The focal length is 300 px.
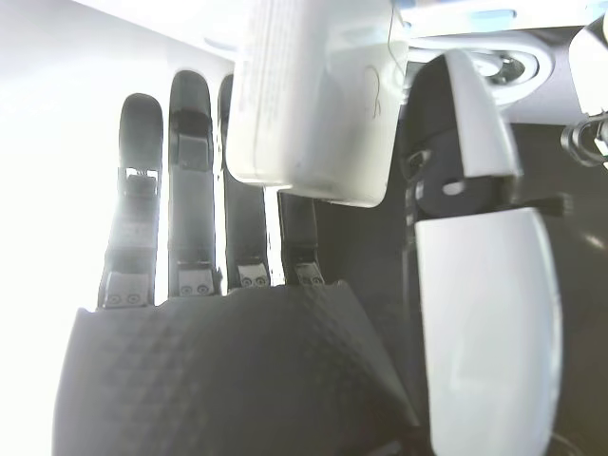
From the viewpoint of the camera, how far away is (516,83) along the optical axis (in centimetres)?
19.1

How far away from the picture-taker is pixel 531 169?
0.562m

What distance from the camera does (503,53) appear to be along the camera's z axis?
173mm

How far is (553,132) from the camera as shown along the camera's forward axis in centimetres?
53.5

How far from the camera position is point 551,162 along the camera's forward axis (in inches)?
21.69
